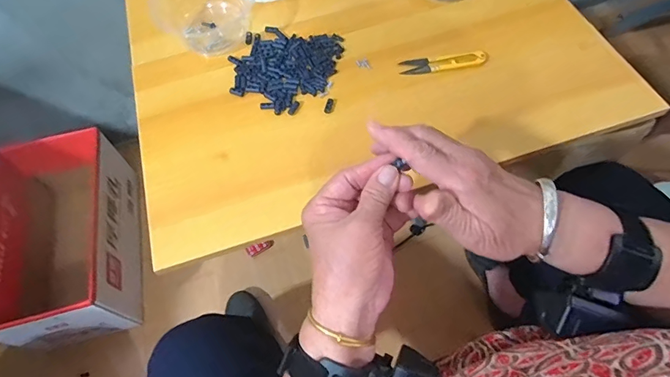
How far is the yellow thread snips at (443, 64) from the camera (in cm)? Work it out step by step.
Edges: (399, 69), (488, 58)
True size ≈ 11.3 cm
Size in pixels = √((488 - 399)² + (69 - 58)²) = 90 px
Focal length ≈ 420 px
Depth = focal length · true size / size in pixels = 420 · 11.3 / 90 = 52.7 cm
